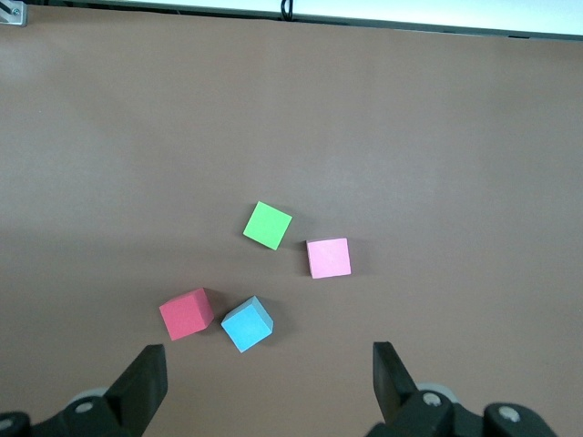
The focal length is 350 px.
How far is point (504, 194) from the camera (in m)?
0.62
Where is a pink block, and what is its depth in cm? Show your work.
Position in the image: (187, 313)
Endpoints: (164, 323), (209, 305)
Size in the image = √((209 - 164)² + (323 - 305)²) = 48 px
Real size ≈ 7.6 cm
Depth = focal length × real size / size in the image = 350 × 7.6 / 48 = 55.4 cm
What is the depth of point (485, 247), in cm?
62.0
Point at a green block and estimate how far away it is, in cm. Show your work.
Position in the image: (268, 223)
Endpoints: (250, 217), (283, 233)
Size in the image = √((283 - 250)² + (233 - 217)²) = 37 px
Real size ≈ 5.8 cm
Depth = focal length × real size / size in the image = 350 × 5.8 / 37 = 54.9 cm
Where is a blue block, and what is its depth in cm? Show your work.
Position in the image: (248, 323)
Endpoints: (230, 336), (266, 312)
Size in the image = √((266 - 230)² + (336 - 312)²) = 43 px
Real size ≈ 7.0 cm
Depth = focal length × real size / size in the image = 350 × 7.0 / 43 = 57.0 cm
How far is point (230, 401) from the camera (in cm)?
62.8
